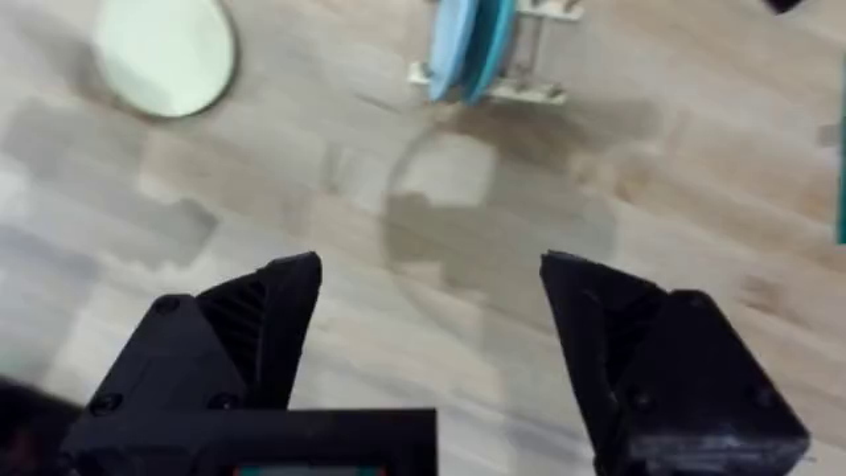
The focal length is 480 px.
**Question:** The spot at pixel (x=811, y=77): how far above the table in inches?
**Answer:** ~0.0 in

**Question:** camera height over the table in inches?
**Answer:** ~16.6 in

